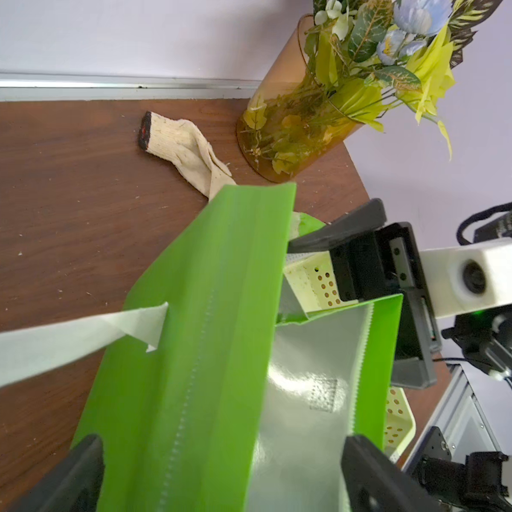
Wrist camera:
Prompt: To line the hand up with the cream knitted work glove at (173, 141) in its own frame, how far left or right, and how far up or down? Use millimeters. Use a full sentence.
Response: The sideways and vertical offset from the gripper's axis to the cream knitted work glove at (173, 141) is 70 millimeters left and 62 millimeters up.

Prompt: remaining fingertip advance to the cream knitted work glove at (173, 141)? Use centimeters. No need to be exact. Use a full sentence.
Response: The cream knitted work glove at (173, 141) lies ahead of the gripper tips, along the gripper axis, by 40 centimeters.

